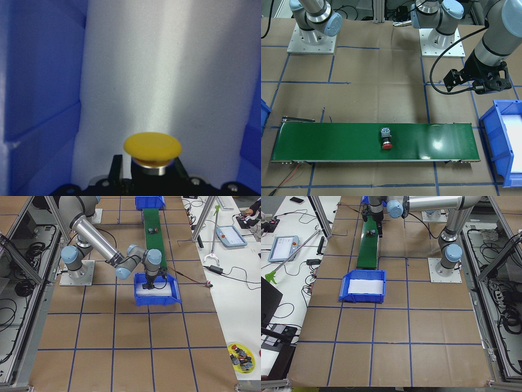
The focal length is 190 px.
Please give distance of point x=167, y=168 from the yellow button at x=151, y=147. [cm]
1.8 centimetres
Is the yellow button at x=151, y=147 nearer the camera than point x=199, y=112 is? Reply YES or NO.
YES
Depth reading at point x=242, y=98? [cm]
20.1 centimetres
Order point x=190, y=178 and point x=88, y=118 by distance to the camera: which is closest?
point x=190, y=178
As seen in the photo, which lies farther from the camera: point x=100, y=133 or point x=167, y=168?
point x=100, y=133
